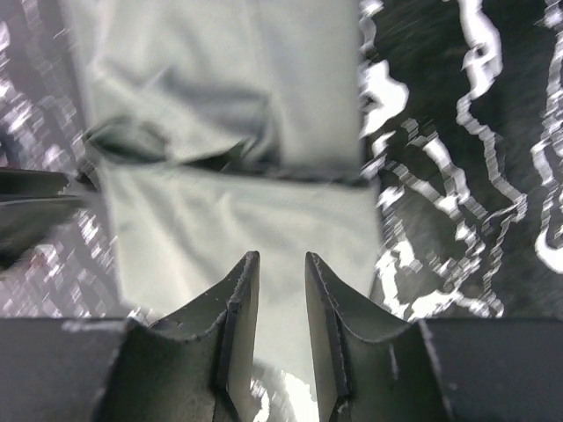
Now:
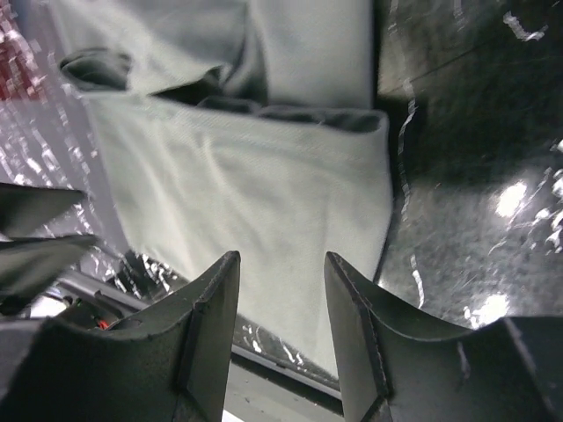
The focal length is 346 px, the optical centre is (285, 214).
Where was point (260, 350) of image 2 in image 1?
out of view
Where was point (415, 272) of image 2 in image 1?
hidden
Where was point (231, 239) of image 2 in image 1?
hidden
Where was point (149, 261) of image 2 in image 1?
hidden
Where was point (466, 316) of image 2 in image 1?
hidden
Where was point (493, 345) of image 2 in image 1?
on the gripper
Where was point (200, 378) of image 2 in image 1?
on the gripper
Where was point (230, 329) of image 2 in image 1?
on the gripper
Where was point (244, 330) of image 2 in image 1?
out of view
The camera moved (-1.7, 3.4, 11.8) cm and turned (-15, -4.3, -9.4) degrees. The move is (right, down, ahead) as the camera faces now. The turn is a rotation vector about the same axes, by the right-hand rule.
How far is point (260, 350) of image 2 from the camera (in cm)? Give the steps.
Match in image 1: out of view, so can't triangulate
Estimated depth ~ 32.9 cm
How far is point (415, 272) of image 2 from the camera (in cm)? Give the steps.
Match in image 1: hidden, so can't triangulate
Estimated depth ~ 18.8 cm
